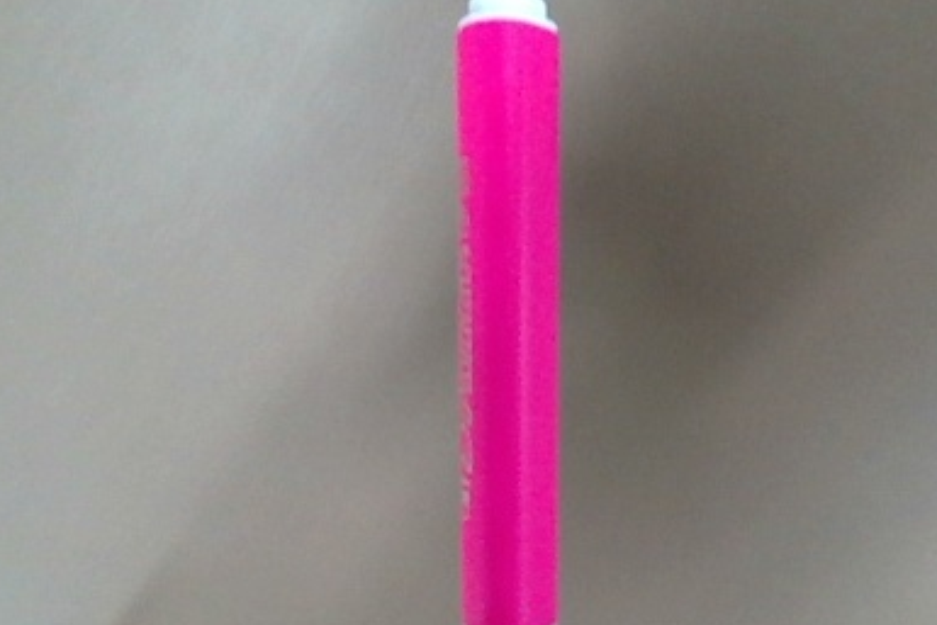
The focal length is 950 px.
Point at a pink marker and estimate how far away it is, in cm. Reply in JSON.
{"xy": [507, 37], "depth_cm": 11.8}
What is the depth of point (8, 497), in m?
0.31
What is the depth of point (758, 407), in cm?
32.6
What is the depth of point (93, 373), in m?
0.30
